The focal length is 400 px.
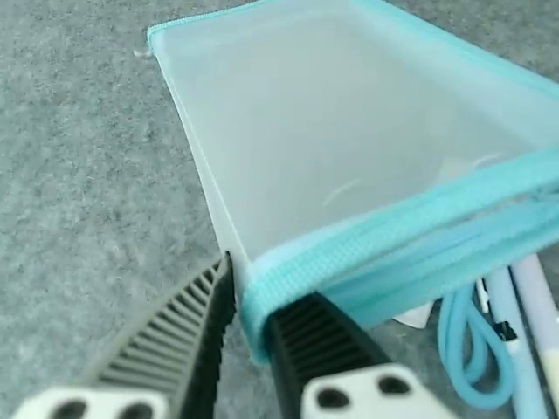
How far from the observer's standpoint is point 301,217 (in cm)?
16.2

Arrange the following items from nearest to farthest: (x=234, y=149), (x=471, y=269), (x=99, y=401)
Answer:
(x=99, y=401) → (x=471, y=269) → (x=234, y=149)

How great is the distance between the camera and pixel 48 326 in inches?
6.57

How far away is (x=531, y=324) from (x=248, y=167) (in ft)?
0.436

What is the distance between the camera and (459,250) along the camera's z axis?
12.7 centimetres

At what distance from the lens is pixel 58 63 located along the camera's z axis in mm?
224

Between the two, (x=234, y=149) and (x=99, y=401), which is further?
(x=234, y=149)

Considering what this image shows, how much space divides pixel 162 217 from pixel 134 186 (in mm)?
22

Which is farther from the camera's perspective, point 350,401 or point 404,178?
point 404,178

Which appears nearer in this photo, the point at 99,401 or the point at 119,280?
the point at 99,401

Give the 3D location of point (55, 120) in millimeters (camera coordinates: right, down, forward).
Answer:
(-114, -44, 208)

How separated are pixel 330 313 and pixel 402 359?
7.9 cm

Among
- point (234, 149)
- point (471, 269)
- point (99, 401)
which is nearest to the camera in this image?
point (99, 401)

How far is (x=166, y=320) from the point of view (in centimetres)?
9.6

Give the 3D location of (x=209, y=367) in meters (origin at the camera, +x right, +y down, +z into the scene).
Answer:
(-0.015, 0.038, 0.094)

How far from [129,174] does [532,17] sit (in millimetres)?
226

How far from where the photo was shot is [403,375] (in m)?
0.076

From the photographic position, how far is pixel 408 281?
0.125m

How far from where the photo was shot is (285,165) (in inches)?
7.09

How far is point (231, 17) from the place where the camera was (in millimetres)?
239

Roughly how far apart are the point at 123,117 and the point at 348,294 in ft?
0.500

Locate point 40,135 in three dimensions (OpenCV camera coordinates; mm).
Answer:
(-119, -36, 205)
